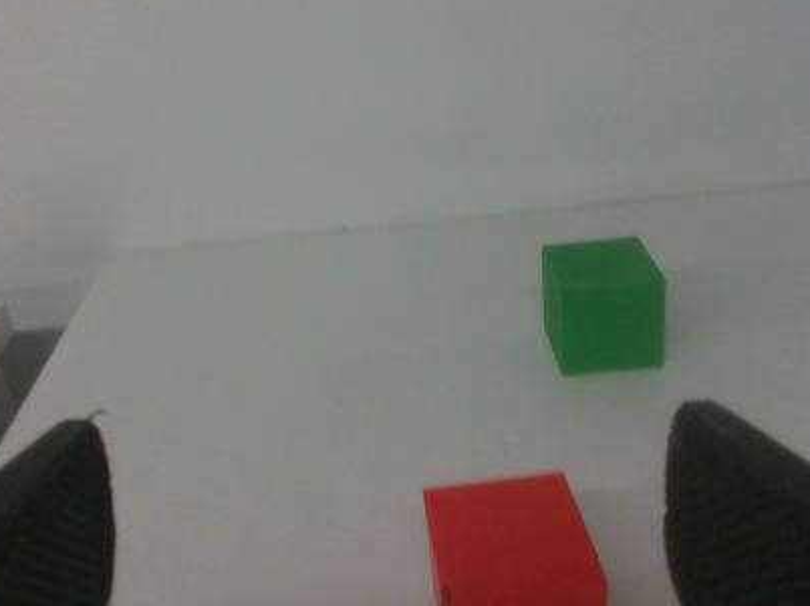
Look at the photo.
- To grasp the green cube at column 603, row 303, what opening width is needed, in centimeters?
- Looks like 6.0 cm.
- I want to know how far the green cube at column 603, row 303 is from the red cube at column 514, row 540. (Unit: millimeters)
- Best guess: 177 mm.
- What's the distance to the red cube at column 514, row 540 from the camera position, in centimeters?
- That's 30.3 cm.
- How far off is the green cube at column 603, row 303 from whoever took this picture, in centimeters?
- I'd say 45.0 cm.
